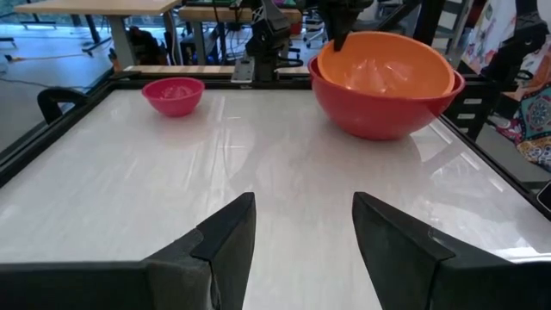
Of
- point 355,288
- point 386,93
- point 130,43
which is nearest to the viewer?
point 355,288

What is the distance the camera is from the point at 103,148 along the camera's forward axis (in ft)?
1.480

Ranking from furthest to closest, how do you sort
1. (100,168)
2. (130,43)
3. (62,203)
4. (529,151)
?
(529,151) > (130,43) > (100,168) > (62,203)

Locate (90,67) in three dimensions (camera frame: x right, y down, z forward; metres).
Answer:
(-2.079, -1.004, 3.062)

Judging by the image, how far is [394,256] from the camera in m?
0.075

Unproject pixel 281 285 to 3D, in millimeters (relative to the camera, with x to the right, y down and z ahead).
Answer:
(4, 123, 269)

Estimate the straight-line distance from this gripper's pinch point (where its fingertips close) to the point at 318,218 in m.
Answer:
0.240

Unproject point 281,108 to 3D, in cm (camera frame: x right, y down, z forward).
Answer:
(0.6, -10.4, 58.9)

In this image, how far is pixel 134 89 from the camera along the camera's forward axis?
65.6 cm

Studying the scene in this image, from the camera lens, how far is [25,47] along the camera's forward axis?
3.430 meters

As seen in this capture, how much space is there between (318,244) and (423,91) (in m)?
0.353

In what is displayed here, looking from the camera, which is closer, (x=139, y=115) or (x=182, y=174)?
(x=182, y=174)

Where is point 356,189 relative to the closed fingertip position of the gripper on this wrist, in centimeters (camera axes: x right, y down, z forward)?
(9.9, 2.5, 27.6)

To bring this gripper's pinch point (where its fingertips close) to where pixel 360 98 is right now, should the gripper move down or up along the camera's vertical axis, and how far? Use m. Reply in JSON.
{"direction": "up", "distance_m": 0.104}

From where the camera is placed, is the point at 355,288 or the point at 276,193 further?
the point at 276,193

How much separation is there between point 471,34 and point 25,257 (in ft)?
13.859

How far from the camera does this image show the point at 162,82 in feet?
1.854

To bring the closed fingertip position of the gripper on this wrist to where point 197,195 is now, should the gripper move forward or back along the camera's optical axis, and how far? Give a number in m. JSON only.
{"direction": "forward", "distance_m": 0.260}

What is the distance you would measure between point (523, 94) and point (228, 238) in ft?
9.760

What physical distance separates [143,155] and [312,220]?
0.935ft

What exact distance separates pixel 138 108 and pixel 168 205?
31.6 cm

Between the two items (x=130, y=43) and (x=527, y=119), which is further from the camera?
(x=527, y=119)

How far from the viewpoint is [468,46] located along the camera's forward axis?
3282mm

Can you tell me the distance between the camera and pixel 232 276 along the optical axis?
0.243 ft

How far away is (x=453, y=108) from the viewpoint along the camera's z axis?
718 mm

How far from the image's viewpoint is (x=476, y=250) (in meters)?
0.063

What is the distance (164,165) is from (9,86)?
10.816 ft
